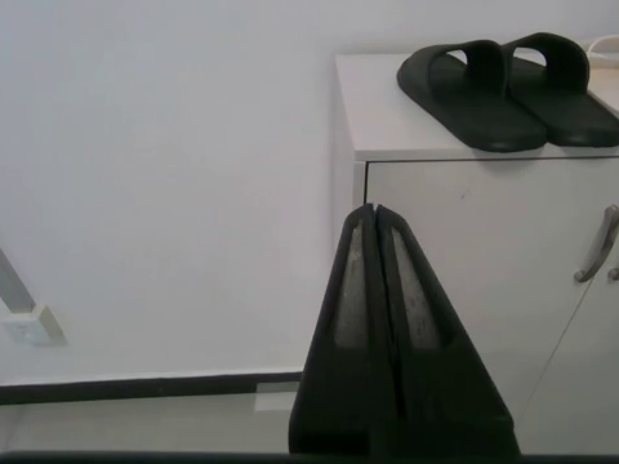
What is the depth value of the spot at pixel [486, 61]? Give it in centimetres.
~35.2 centimetres

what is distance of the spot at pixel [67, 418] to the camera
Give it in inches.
~33.2 inches

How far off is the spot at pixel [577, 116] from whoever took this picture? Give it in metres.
~0.295 metres

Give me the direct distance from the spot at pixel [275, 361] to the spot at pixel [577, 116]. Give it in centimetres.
~68.2 centimetres

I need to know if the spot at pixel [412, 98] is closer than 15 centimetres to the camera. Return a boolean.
False

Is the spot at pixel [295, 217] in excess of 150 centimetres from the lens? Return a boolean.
False

